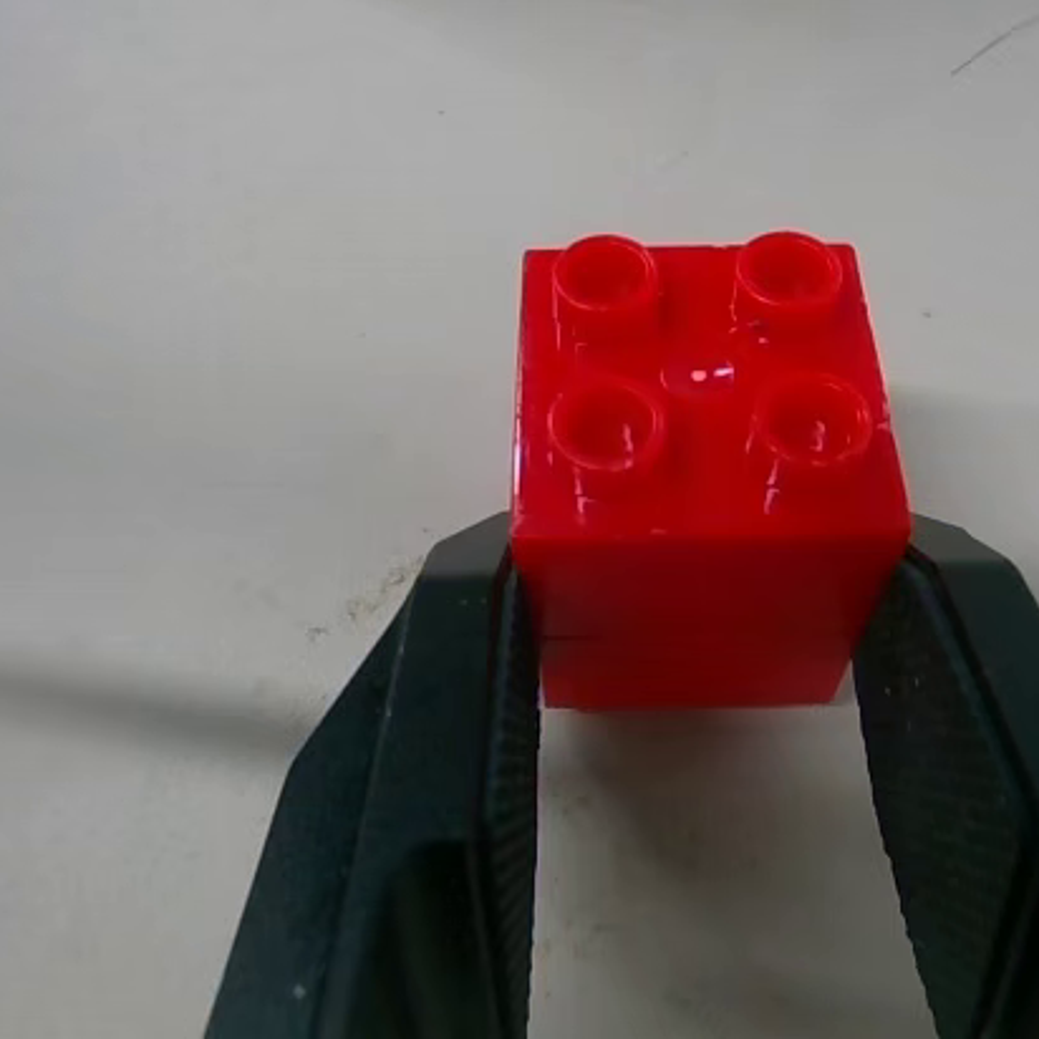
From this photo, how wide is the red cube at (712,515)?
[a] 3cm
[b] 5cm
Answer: a
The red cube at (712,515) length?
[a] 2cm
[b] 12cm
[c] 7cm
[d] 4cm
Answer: d
